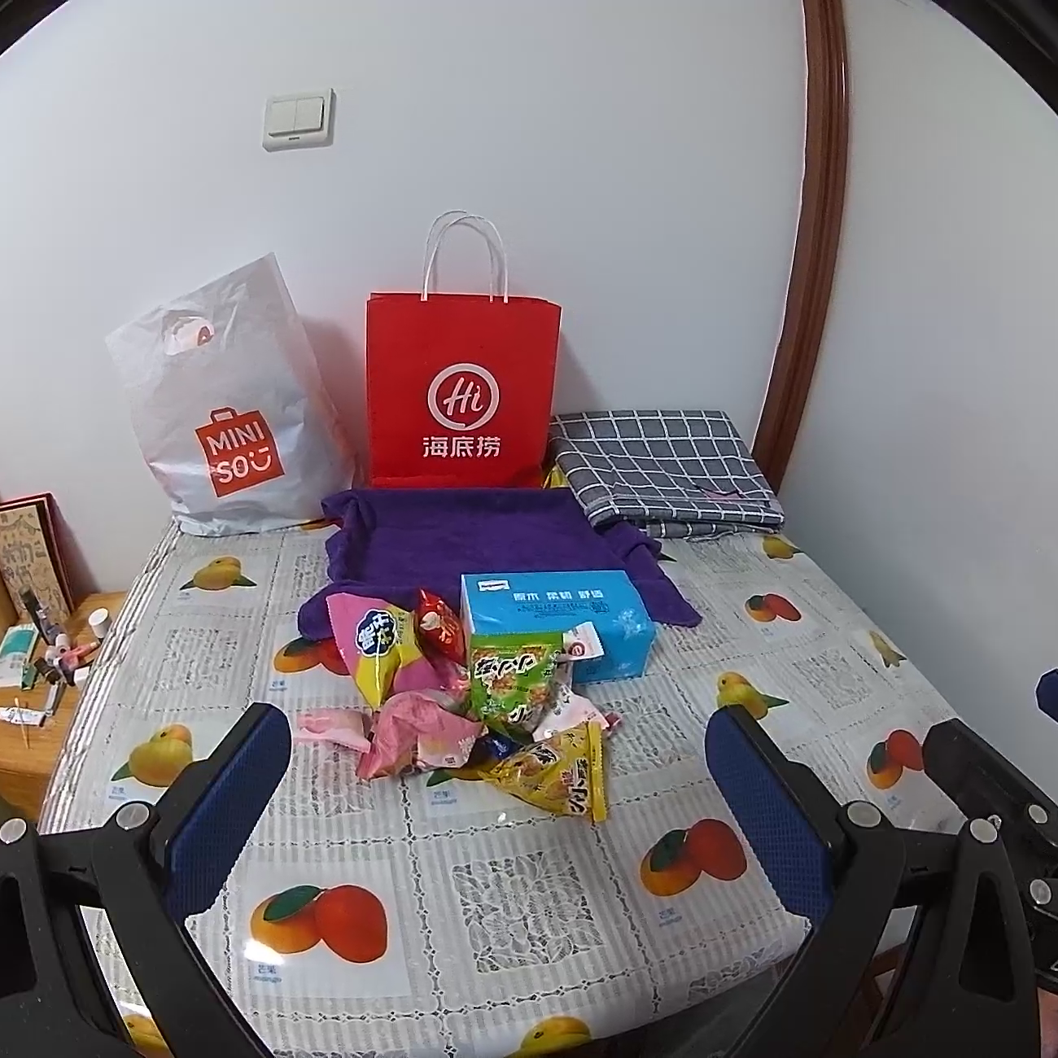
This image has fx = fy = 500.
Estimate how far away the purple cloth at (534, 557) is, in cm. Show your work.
True span ≈ 35.5 cm
Endpoints: (328, 564), (658, 553)
Span in pixels = √((658 − 328)² + (564 − 553)²) = 330 px
Depth = focal length × true span / span in pixels = 500 × 35.5 / 330 = 53.8 cm
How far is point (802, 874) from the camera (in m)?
0.060
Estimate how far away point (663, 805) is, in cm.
31.5
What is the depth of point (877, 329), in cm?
54.1
